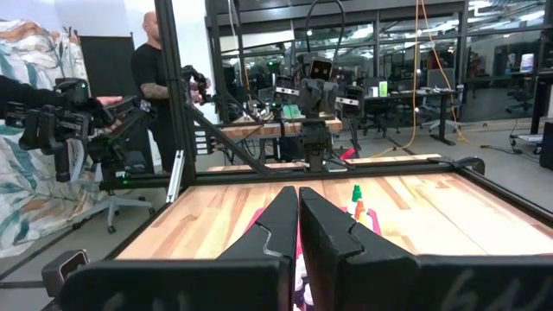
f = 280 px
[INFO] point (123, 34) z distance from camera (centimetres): 327.0
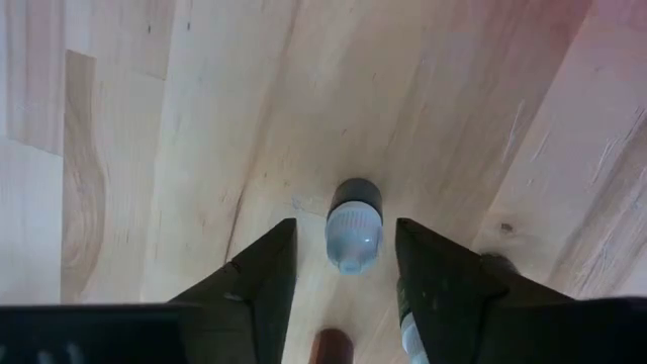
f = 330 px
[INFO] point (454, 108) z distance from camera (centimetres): 11.5
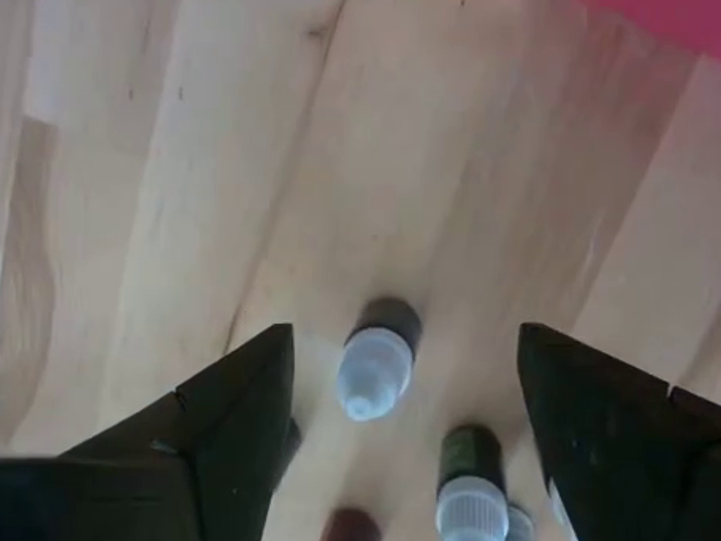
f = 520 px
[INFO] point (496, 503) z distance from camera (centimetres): 12.8
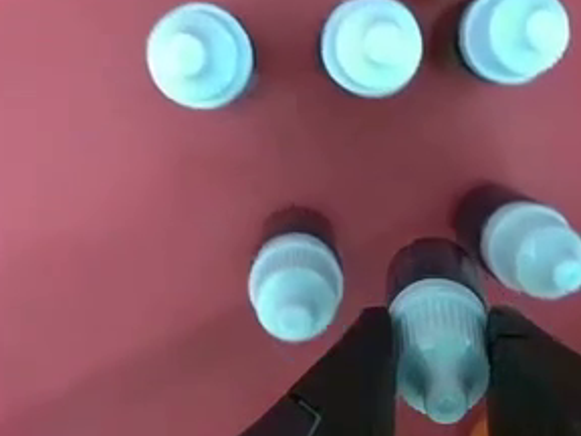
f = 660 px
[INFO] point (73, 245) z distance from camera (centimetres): 15.9
